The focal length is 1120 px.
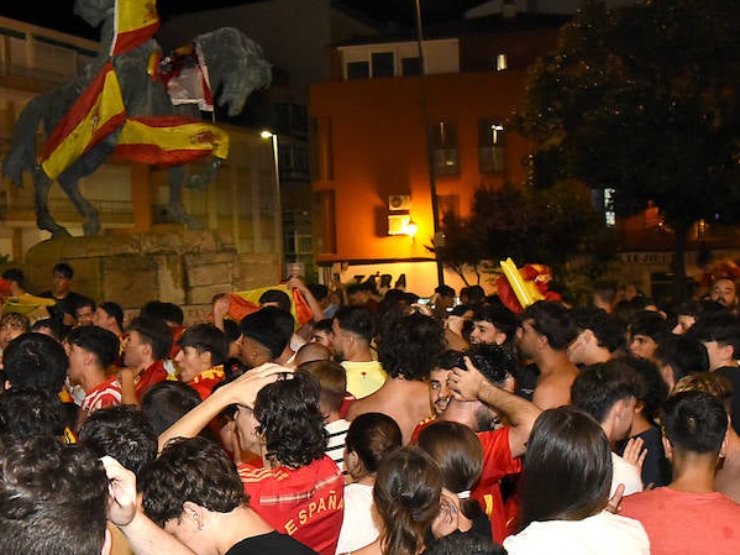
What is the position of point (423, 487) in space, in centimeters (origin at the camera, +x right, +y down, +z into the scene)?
(17, 68, 364)

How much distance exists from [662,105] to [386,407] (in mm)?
26188

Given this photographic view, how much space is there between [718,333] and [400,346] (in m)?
2.31

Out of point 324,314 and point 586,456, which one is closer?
point 586,456

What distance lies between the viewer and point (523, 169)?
43556mm

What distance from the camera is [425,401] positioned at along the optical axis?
6.27m

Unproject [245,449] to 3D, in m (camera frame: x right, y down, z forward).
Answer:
(-0.56, 0.78, 5.02)

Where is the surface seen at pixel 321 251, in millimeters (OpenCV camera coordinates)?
(-1942, -1007, 44653)

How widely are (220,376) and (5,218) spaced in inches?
1384

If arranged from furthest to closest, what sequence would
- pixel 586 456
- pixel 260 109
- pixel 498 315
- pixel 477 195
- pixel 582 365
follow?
pixel 260 109 → pixel 477 195 → pixel 498 315 → pixel 582 365 → pixel 586 456

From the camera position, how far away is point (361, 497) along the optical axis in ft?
14.3

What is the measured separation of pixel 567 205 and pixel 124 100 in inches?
825

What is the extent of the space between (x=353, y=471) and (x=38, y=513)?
2.36 meters

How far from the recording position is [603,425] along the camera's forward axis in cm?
502

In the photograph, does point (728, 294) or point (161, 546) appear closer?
point (161, 546)

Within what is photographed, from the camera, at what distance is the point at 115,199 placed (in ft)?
141

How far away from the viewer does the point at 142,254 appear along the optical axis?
58.5 feet

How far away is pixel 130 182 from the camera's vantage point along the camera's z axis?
4375cm

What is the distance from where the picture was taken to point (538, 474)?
377 cm

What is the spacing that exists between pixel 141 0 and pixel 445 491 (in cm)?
1505

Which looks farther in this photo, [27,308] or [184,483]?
[27,308]

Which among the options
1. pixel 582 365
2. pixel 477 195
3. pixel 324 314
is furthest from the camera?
pixel 477 195

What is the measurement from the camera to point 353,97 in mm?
43374
